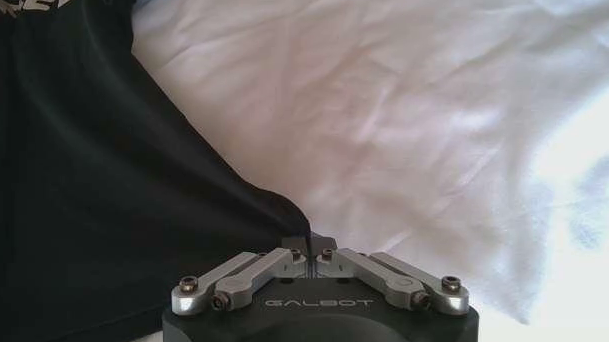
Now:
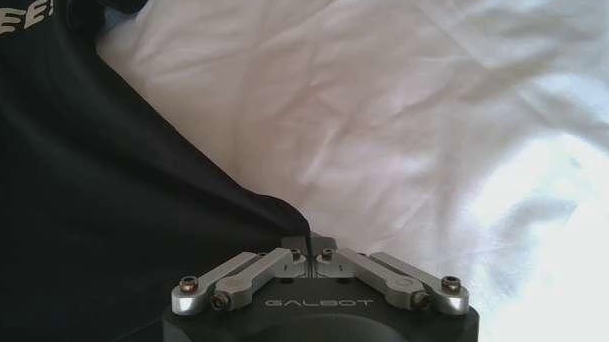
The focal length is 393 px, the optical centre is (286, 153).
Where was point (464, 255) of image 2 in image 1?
[540, 209]
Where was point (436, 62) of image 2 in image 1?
[498, 14]
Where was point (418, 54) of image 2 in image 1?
[477, 7]
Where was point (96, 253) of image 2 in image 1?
[151, 215]
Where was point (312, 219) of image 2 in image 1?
[371, 178]
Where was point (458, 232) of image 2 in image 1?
[531, 186]
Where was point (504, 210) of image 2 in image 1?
[583, 162]
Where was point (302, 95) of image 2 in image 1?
[353, 55]
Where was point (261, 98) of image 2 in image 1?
[310, 60]
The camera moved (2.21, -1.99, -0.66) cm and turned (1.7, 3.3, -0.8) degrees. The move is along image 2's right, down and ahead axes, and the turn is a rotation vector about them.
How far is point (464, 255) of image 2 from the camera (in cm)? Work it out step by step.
Match in image 1: (540, 209)
Lens distortion: small
Without the rotation = (540, 209) rotated by (-1.7, -3.3, 0.8) degrees = (509, 222)
Shift in x = 509 - 464 = 45 px
Pixels from centre = 509 - 286 = 223 px
Depth = (focal length * move right - pixels from centre * move ahead) / shift = (393 * 2.21 - 223 * (-0.66)) / 45 = (868.53 - (-147.18)) / 45 = 1015.71 / 45 = 22.6 cm
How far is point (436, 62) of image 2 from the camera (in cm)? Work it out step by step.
Match in image 1: (498, 14)
Lens distortion: small
Without the rotation = (498, 14) rotated by (-1.7, -3.3, 0.8) degrees = (470, 33)
Shift in x = 470 - 436 = 34 px
Pixels from centre = 470 - 286 = 184 px
Depth = (focal length * move right - pixels from centre * move ahead) / shift = (393 * 2.21 - 184 * (-0.66)) / 34 = (868.53 - (-121.44)) / 34 = 989.97 / 34 = 29.1 cm
